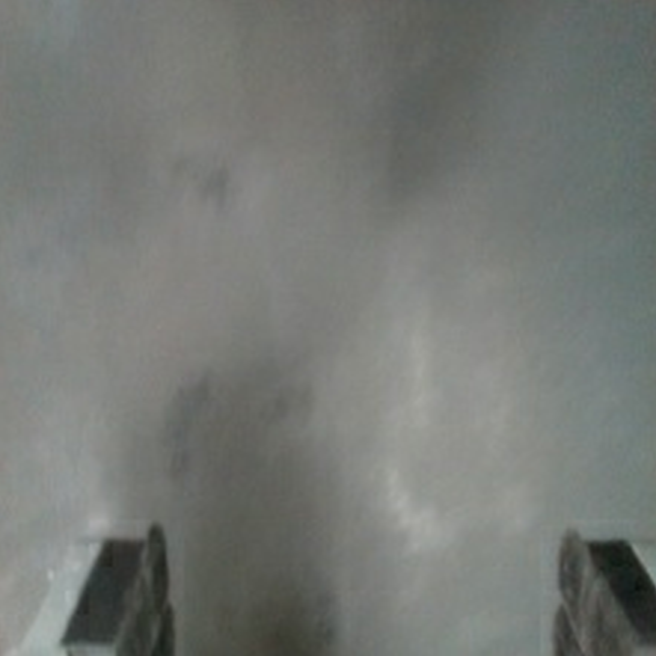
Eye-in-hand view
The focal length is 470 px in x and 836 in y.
Tell me how far into the scene the spot at column 292, row 583 sits, measured from the camera. Answer: 0.143 m
Taking depth into account, what's the distance between the spot at column 520, row 482 and the spot at column 532, row 473? Answer: 0.004 m
In this picture, how far from the camera is the spot at column 428, row 437? Answer: 0.136 m
Compute the depth of the spot at column 16, row 105 in camera coordinates. Answer: 0.104 m
Work out how far the spot at column 532, row 473 is from the camera's viewpoint. Answer: 0.143 m
